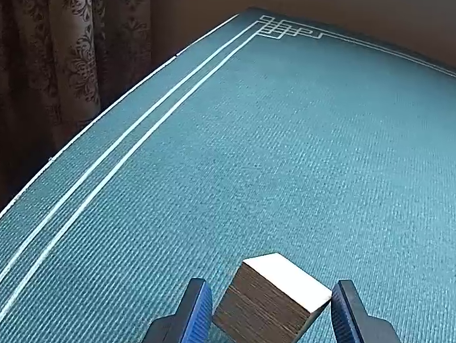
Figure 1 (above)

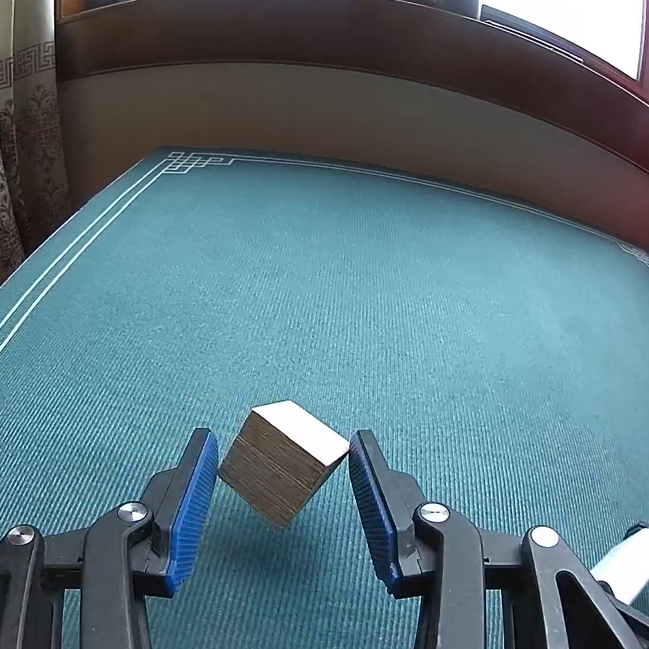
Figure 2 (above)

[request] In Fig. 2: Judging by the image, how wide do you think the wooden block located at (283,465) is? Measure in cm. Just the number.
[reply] 3.2
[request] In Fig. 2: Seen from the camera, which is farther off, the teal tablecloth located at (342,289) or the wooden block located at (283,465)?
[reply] teal tablecloth
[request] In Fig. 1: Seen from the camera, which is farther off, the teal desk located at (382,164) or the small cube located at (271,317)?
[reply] teal desk
